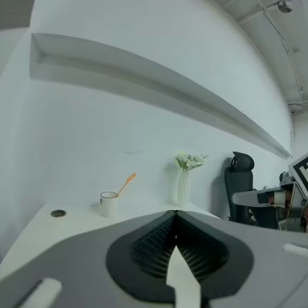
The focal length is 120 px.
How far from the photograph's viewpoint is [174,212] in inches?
3.92

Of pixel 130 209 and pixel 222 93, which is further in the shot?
pixel 222 93

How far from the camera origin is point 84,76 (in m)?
0.512

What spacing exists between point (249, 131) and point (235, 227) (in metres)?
1.578

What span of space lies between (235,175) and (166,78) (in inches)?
34.24

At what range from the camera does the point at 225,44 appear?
2.387 ft

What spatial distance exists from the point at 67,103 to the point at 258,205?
756 millimetres

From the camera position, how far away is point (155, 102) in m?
0.669

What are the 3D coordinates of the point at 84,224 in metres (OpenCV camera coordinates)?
(-0.270, 0.263, 0.405)

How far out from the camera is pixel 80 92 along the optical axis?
51.4cm

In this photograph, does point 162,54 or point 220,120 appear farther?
point 220,120

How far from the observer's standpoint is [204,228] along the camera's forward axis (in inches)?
2.81

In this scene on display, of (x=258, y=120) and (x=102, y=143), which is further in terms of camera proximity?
(x=258, y=120)

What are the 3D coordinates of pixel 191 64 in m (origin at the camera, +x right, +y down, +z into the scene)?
(0.195, -0.509, 0.565)

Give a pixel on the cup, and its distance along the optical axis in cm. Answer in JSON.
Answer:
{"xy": [108, 202], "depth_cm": 47.5}

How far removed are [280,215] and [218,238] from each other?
226 millimetres

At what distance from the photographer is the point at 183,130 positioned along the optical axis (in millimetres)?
755

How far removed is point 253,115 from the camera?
0.888 m
